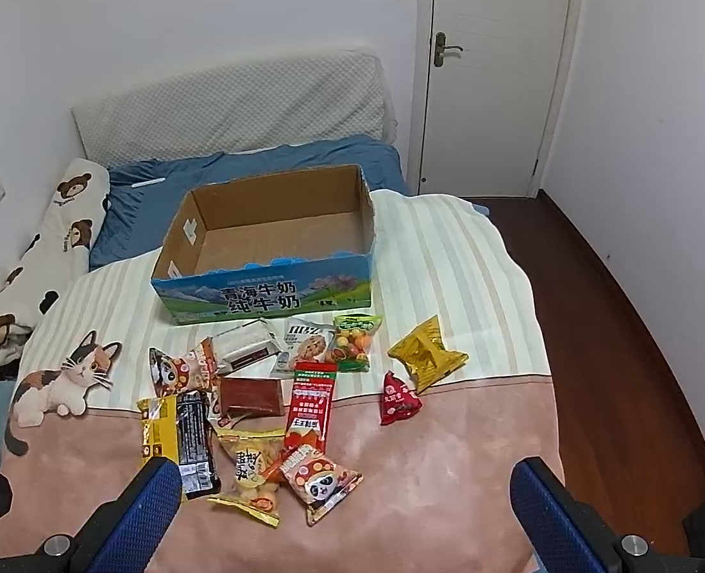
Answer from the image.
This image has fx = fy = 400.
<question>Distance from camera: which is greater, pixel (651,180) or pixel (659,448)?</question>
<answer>Pixel (651,180)</answer>
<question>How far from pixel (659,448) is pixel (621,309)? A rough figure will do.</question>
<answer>Around 75 centimeters</answer>
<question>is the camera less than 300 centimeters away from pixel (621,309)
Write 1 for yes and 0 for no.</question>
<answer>1</answer>
